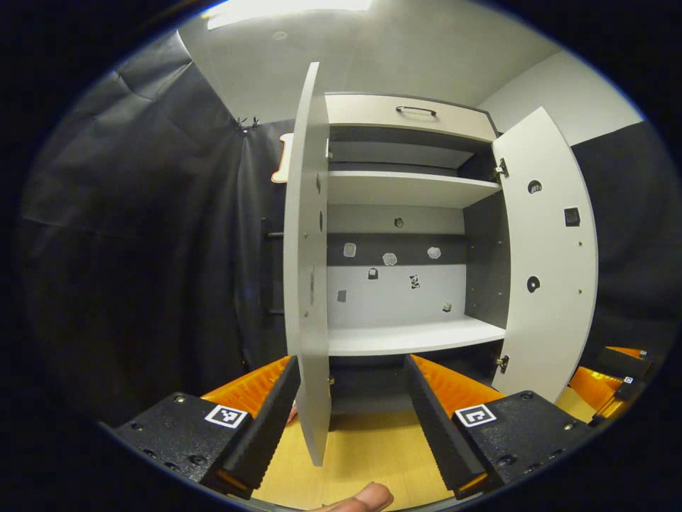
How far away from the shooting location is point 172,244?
1.592 feet

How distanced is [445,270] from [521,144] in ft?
1.672

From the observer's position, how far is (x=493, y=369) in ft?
1.441

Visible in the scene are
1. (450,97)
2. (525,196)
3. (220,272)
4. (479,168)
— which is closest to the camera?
(525,196)

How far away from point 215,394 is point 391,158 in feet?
2.444

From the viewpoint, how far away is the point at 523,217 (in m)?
0.375

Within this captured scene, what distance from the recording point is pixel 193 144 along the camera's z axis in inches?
20.00

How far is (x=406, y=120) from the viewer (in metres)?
0.442

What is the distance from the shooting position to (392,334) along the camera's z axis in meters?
0.556

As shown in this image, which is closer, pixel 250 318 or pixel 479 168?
pixel 479 168

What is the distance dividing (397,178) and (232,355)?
881 millimetres

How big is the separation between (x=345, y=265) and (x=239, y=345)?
1.925ft

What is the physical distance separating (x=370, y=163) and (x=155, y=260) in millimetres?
711

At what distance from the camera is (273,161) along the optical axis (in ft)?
2.801

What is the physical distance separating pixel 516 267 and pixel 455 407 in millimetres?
491

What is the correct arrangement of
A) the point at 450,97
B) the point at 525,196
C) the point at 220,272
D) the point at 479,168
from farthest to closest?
the point at 450,97
the point at 220,272
the point at 479,168
the point at 525,196

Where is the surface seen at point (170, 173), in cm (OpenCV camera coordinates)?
(-45.4, -24.7, 43.6)

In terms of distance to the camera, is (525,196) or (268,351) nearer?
(525,196)

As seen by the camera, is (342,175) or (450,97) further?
(450,97)

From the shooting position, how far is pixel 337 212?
701 millimetres

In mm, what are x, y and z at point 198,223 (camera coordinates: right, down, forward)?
(-448, -116, 607)

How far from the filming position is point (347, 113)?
17.62 inches

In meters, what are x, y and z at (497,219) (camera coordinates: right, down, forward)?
(0.413, -0.112, 0.491)
